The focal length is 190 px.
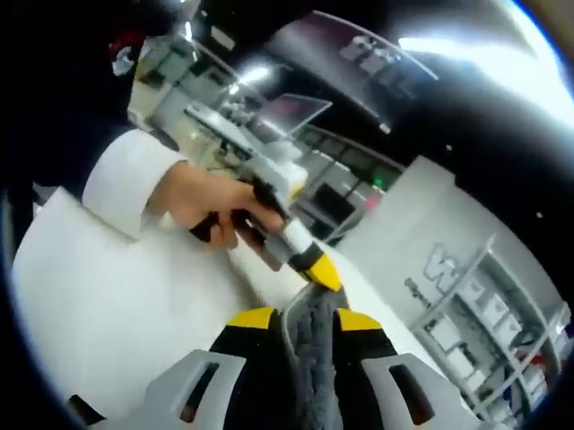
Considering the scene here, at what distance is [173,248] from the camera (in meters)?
0.19

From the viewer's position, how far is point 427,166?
2.39 m

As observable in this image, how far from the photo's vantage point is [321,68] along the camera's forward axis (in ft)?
1.52

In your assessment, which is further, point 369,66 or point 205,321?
point 369,66

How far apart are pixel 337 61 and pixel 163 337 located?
0.75m

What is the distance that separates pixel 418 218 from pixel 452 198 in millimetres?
705

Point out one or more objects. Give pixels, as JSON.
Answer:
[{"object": "grey towel", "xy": [313, 359]}]

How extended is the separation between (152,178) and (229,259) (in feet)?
0.56

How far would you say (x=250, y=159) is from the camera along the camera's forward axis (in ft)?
0.70

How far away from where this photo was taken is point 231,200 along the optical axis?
175 mm

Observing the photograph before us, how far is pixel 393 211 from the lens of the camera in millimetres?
2526

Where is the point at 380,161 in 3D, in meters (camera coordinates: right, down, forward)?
(1.751, -1.323, 3.701)

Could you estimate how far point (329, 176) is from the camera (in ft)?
14.49

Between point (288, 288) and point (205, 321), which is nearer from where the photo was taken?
point (205, 321)

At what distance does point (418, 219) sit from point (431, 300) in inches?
44.88

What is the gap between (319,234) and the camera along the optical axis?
2847 mm

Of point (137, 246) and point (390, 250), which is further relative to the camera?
point (390, 250)

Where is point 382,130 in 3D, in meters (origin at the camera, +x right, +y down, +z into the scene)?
(0.236, -0.264, 0.459)
